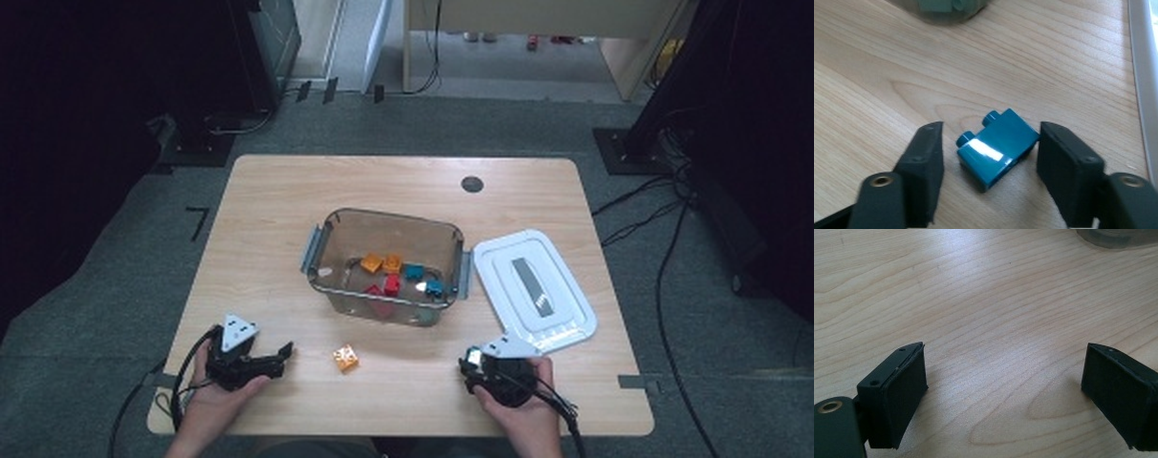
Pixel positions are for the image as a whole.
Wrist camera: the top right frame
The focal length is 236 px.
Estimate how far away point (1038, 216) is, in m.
0.101
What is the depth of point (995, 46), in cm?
14.3
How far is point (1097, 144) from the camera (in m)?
0.114
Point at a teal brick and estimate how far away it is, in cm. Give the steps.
Pixel: (998, 147)
Opposite edges: (968, 168), (1022, 119)
Span in the image = sqrt((1022 - 968)^2 + (168 - 119)^2) = 73 px
Actual span ≈ 3.0 cm
Distance = focal length * actual span / span in the image = 236 * 3.0 / 73 = 9.7 cm
